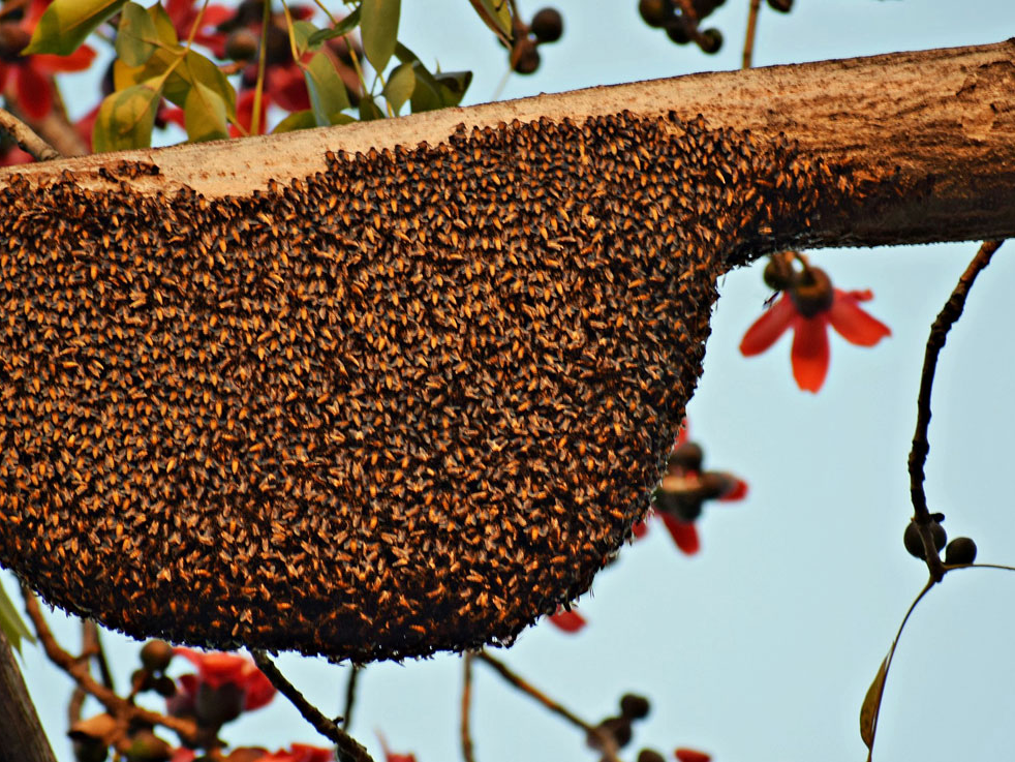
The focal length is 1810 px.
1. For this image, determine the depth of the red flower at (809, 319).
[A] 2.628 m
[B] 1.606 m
[B] 1.606 m
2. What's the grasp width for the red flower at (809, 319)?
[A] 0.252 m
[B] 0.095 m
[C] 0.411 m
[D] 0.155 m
[B] 0.095 m
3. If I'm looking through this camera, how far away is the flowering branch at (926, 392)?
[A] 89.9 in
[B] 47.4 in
[B] 47.4 in
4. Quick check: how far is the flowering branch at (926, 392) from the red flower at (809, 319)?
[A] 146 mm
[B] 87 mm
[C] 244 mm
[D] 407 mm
[D] 407 mm
